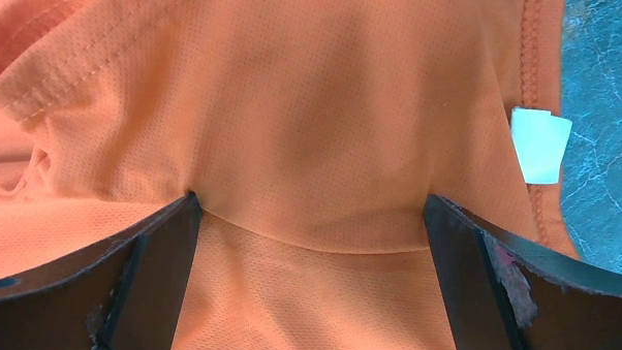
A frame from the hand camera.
Input: Compute the distance along the gripper's forward axis from the finger tips to the orange t-shirt seen at (x=314, y=65). Answer in mm. A rough figure will do.
Output: 25
